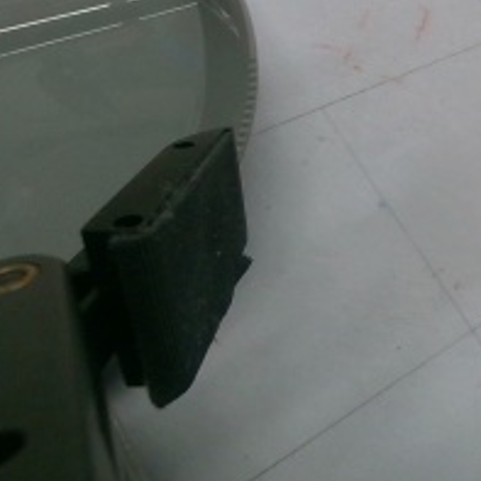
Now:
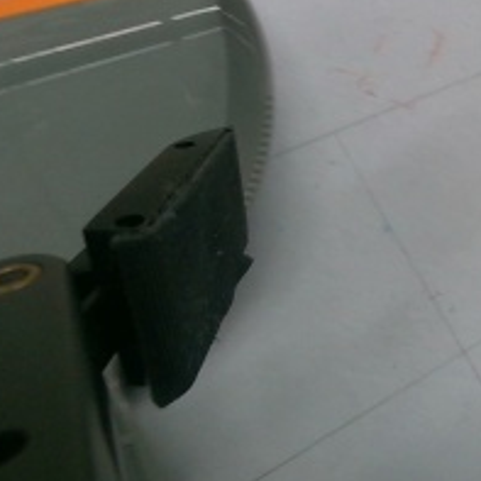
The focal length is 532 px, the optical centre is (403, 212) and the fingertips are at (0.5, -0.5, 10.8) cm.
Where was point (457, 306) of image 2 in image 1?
[462, 283]
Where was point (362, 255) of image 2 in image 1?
[358, 232]
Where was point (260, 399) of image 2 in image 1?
[255, 389]
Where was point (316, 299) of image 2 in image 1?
[310, 279]
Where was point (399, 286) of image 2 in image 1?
[398, 264]
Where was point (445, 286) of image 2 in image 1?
[448, 263]
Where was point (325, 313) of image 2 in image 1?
[322, 294]
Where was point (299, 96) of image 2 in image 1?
[283, 72]
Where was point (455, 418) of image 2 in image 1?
[468, 401]
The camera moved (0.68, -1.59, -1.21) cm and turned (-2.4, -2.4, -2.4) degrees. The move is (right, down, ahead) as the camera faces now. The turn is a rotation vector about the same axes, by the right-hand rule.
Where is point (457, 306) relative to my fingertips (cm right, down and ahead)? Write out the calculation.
In image 1: (462, 283)
Lens distortion: small
Corrected for the turn = (462, 283) rotated by (2.4, 2.4, 2.4) degrees = (482, 264)
Parallax in y = 264 − 306 = -42 px
Pixels from centre = 264 − 212 = 52 px
Depth = (focal length × move down − pixels from centre × move ahead) ÷ parallax = (532 × (-1.59) − 52 × (-1.21)) ÷ (-42) = (-845.88 − (-62.92)) ÷ (-42) = -782.96 ÷ (-42) = 18.6 cm
Right of the camera = (x − centre x) × depth ÷ focal length = (457 − 403) × 18.6 ÷ 532 = 1.9 cm
Down from the camera = (y − centre y) × depth ÷ focal length = (306 − 212) × 18.6 ÷ 532 = 3.3 cm
Offset = (right, down, depth) − fingertips = (1.9, 3.3, 18.6) − (0.5, -0.5, 10.8) = (1.4, 3.8, 7.8) cm
Between the fingers? no
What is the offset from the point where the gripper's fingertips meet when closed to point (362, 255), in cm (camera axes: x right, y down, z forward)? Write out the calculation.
In image 1: (358, 232)
Lens distortion: small
Corrected for the turn = (358, 232) rotated by (2.4, 2.4, 2.4) degrees = (380, 208)
Parallax in y = 208 − 255 = -47 px
Pixels from centre = 208 − 212 = -4 px
Depth = (focal length × move down − pixels from centre × move ahead) ÷ parallax = (532 × (-1.59) − (-4) × (-1.21)) ÷ (-47) = (-845.88 − 4.84) ÷ (-47) = -850.72 ÷ (-47) = 18.1 cm
Right of the camera = (x − centre x) × depth ÷ focal length = (362 − 403) × 18.1 ÷ 532 = -1.4 cm
Down from the camera = (y − centre y) × depth ÷ focal length = (255 − 212) × 18.1 ÷ 532 = 1.5 cm
Offset = (right, down, depth) − fingertips = (-1.4, 1.5, 18.1) − (0.5, -0.5, 10.8) = (-1.9, 2.0, 7.3) cm
Between the fingers? no
